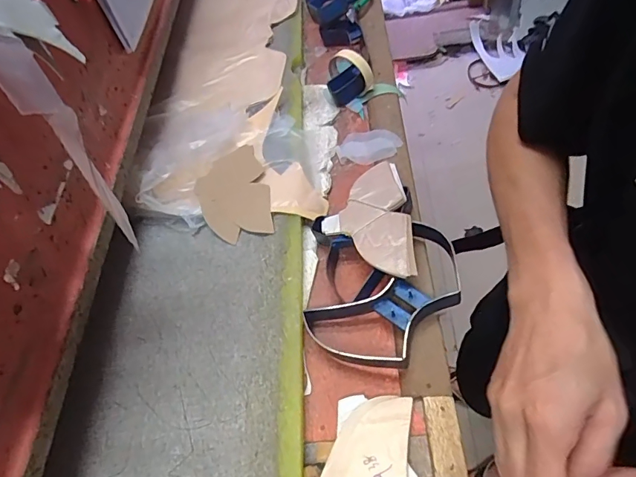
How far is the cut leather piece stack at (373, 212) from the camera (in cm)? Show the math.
Endpoints: (376, 164), (405, 278)
Real size ≈ 15.0 cm
Size in the image = √((405 - 376)² + (278 - 164)²) = 118 px
Focal length ≈ 430 px
Distance = focal length · real size / size in the image = 430 · 15.0 / 118 = 54.7 cm
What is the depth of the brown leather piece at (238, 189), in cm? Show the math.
Endpoints: (244, 145), (270, 234)
Real size ≈ 13.6 cm
Size in the image = √((270 - 244)² + (234 - 145)²) = 93 px
Distance = focal length · real size / size in the image = 430 · 13.6 / 93 = 62.9 cm
